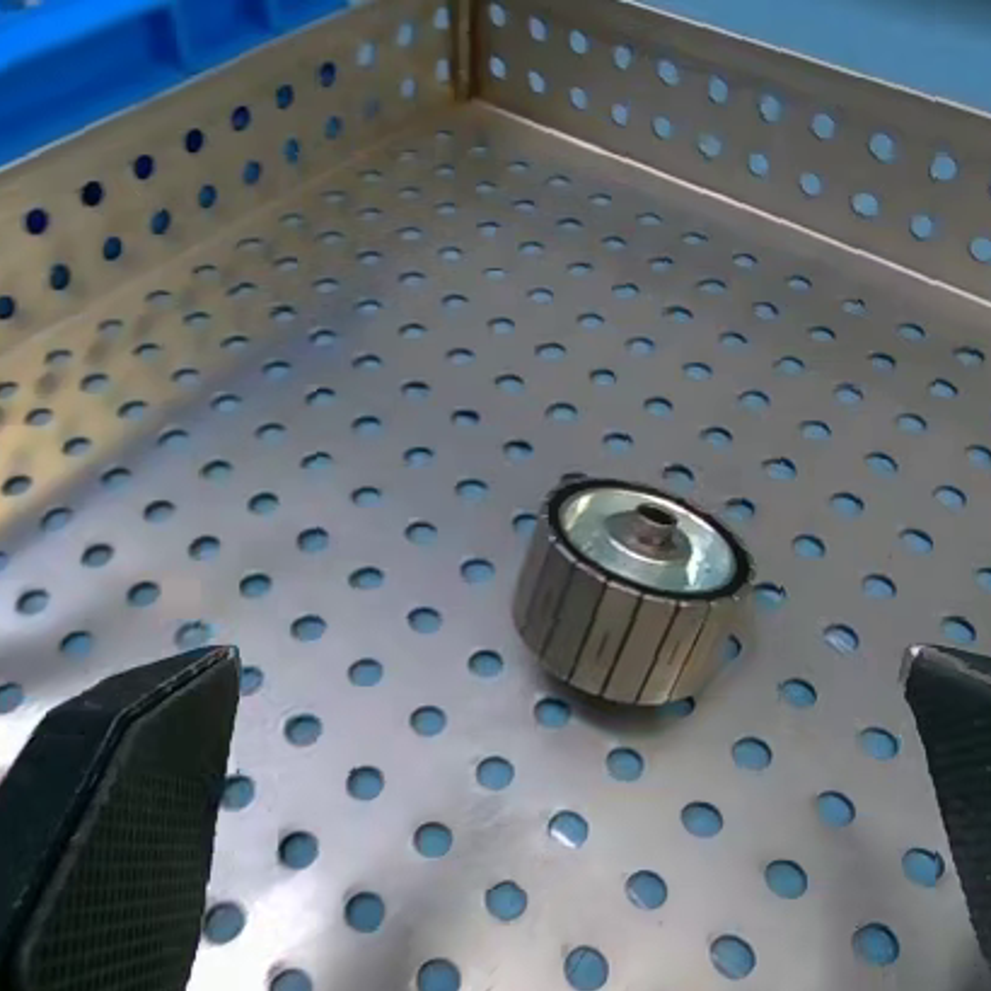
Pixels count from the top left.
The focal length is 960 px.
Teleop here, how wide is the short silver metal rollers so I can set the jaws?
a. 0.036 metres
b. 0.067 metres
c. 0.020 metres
a
